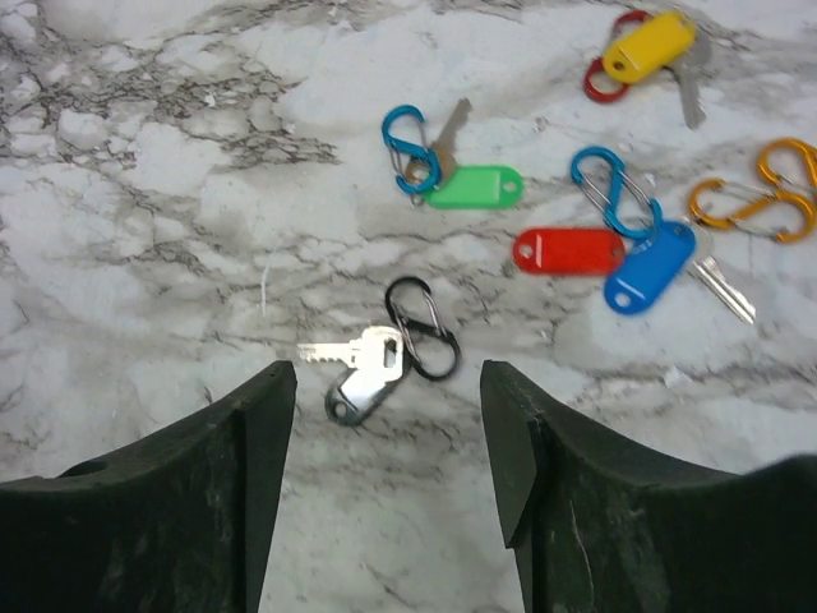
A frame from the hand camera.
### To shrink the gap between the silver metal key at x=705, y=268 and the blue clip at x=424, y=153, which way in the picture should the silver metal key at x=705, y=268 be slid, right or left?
left

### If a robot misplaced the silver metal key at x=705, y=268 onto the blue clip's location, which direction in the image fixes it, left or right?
right

